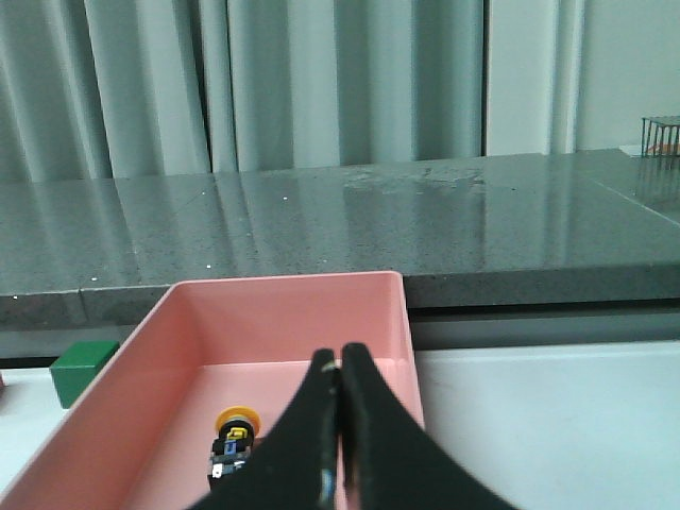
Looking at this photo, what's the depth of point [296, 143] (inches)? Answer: ~46.5 inches
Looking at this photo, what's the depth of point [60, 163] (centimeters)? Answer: ~122.4 centimeters
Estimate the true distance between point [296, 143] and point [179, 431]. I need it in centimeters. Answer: ~80.8 centimeters
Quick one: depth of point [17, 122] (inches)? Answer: ~46.2 inches
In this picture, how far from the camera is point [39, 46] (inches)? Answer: ~44.8 inches
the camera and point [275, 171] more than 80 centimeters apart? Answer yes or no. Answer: yes
